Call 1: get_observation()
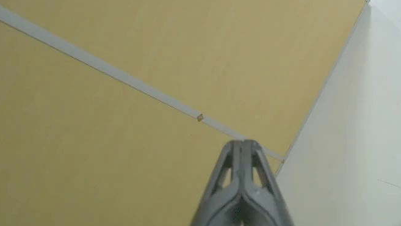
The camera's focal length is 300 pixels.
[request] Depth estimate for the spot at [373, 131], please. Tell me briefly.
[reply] The camera is 1.006 meters from the spot at [373, 131].
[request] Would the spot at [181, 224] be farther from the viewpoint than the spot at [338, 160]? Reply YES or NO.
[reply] NO
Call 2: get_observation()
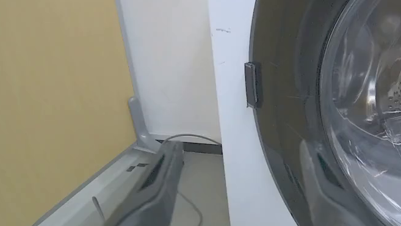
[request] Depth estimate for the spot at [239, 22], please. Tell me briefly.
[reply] 0.390 meters, roughly.
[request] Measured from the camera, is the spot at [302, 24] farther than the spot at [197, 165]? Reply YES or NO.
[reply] NO
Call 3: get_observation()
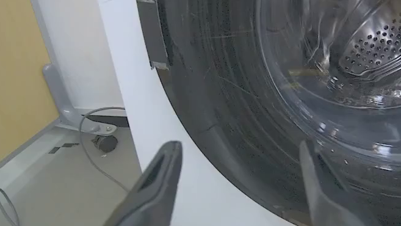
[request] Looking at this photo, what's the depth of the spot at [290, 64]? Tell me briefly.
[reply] About 0.320 meters from the camera.
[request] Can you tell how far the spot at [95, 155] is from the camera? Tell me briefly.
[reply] Approximately 0.984 meters.
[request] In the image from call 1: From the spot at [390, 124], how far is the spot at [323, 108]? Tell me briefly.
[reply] The distance is about 0.256 meters.
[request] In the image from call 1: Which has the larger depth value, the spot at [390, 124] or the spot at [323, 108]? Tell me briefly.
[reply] The spot at [323, 108] is farther.
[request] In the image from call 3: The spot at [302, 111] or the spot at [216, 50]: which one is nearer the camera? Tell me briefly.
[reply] The spot at [216, 50], it seems.
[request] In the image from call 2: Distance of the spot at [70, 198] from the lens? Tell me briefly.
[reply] Roughly 0.939 meters.
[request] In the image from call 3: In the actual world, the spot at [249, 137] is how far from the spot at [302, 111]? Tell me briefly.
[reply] That's roughly 0.072 meters.
